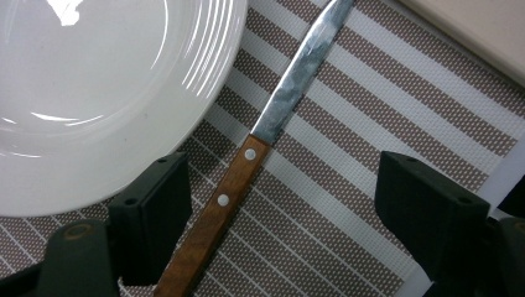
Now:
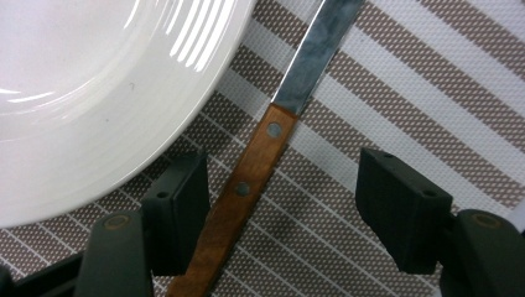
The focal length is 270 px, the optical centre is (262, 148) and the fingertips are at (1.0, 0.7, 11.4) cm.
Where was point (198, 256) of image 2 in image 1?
[184, 255]
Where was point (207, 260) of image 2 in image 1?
[191, 259]
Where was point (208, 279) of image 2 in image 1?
[191, 275]
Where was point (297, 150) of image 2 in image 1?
[270, 172]
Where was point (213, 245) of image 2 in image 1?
[197, 246]
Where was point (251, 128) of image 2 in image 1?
[235, 153]
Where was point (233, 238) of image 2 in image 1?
[213, 241]
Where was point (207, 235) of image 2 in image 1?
[193, 237]
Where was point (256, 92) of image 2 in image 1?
[240, 125]
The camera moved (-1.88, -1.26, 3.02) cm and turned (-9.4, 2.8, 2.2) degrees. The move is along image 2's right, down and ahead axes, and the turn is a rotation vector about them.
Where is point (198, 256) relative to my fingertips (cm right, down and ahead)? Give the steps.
In image 1: (184, 255)
Lens distortion: small
Without the rotation = (184, 255) rotated by (9.4, -2.8, -2.2) degrees = (177, 211)
Parallax in y = 211 - 256 = -45 px
Pixels from centre = 211 - 148 = 63 px
Depth = (focal length × move down - pixels from centre × move ahead) / parallax = (270 × (-1.26) - 63 × 3.02) / (-45) = (-340.2 - 190.26) / (-45) = -530.46 / (-45) = 11.8 cm
Right of the camera = (x - centre x) × depth / focal length = (198 - 262) × 11.8 / 270 = -2.8 cm
Down from the camera = (y - centre y) × depth / focal length = (256 - 148) × 11.8 / 270 = 4.7 cm
Offset = (right, down, depth) - fingertips = (-2.8, 4.7, 11.8) - (1.0, 0.7, 11.4) = (-3.8, 4.0, 0.4) cm
Between the fingers? no
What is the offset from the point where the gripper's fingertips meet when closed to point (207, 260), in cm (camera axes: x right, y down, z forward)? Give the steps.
In image 1: (191, 259)
Lens distortion: small
Without the rotation = (191, 259) rotated by (9.4, -2.8, -2.2) degrees = (184, 214)
Parallax in y = 214 - 260 = -46 px
Pixels from centre = 214 - 148 = 66 px
Depth = (focal length × move down - pixels from centre × move ahead) / parallax = (270 × (-1.26) - 66 × 3.02) / (-46) = (-340.2 - 199.32) / (-46) = -539.52 / (-46) = 11.7 cm
Right of the camera = (x - centre x) × depth / focal length = (207 - 262) × 11.7 / 270 = -2.4 cm
Down from the camera = (y - centre y) × depth / focal length = (260 - 148) × 11.7 / 270 = 4.9 cm
Offset = (right, down, depth) - fingertips = (-2.4, 4.9, 11.7) - (1.0, 0.7, 11.4) = (-3.4, 4.2, 0.3) cm
Between the fingers? no
